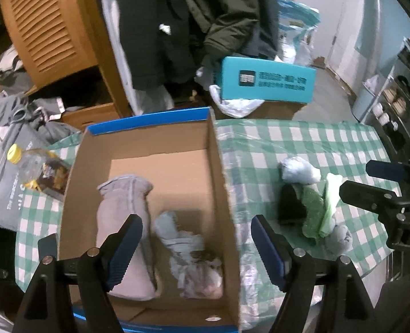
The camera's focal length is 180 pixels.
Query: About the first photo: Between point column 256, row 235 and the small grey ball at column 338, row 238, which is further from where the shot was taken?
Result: the small grey ball at column 338, row 238
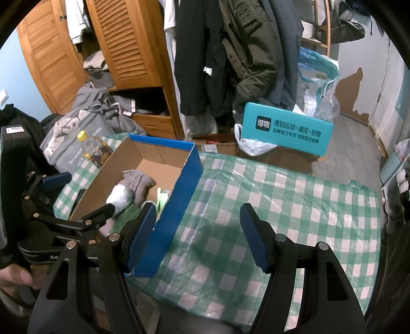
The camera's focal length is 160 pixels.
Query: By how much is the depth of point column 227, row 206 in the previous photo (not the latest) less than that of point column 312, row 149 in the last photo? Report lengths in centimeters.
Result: 27.8cm
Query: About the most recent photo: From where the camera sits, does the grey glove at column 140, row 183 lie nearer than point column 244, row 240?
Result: no
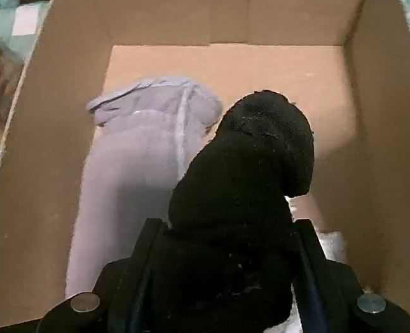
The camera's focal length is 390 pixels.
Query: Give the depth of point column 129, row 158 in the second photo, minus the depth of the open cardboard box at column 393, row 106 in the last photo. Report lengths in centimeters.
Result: 23.5cm
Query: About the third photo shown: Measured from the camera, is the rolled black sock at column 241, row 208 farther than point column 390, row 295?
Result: no
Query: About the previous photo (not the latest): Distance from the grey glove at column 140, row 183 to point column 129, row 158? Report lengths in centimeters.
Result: roughly 11.1cm
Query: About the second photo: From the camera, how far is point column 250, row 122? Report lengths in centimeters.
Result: roughly 52.9cm
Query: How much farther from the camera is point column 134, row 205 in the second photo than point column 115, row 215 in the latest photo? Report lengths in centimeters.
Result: 11.7cm
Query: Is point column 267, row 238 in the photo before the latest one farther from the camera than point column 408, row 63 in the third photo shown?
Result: no
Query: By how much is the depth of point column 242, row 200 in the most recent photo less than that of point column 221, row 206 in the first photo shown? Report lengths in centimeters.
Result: 14.3cm
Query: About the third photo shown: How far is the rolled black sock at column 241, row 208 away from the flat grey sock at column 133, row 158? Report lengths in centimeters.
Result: roughly 15.3cm
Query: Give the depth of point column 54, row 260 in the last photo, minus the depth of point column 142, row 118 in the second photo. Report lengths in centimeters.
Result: -76.1cm
